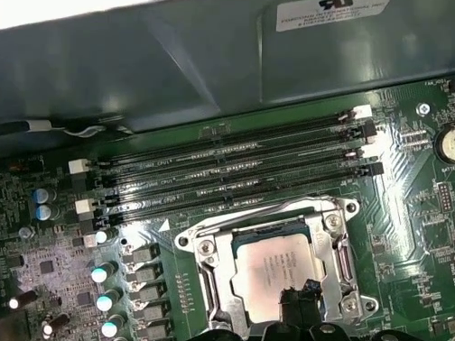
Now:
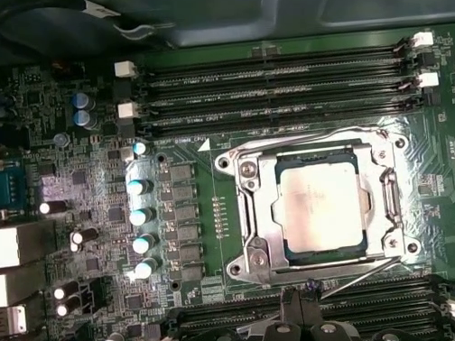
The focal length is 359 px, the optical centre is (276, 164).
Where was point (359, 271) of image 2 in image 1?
hidden
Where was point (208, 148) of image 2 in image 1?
[167, 228]
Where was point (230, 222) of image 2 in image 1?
[195, 297]
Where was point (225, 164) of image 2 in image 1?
[185, 242]
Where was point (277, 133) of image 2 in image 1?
[233, 208]
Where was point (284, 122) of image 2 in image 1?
[238, 197]
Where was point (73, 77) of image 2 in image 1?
[33, 171]
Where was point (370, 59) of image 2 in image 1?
[316, 130]
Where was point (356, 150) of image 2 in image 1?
[307, 220]
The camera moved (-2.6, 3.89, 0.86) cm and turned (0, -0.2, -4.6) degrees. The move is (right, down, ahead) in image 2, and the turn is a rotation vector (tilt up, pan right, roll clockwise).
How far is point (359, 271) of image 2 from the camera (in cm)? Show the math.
Match in image 1: hidden, so can't triangulate
Estimated depth ~ 18.9 cm
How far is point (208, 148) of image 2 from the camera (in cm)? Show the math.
Match in image 1: (167, 228)
Lens distortion: small
With the camera's turn undone = (167, 228) rotated by (0, 0.2, 4.6) degrees = (164, 219)
Disparity in y = 219 - 148 = 71 px
Pixels from centre = 219 - 164 = 55 px
Depth = (focal length * move down - pixels from centre * move ahead) / disparity = (359 * 3.89 - 55 * 0.86) / 71 = (1396.51 - 47.3) / 71 = 1349.21 / 71 = 19.0 cm
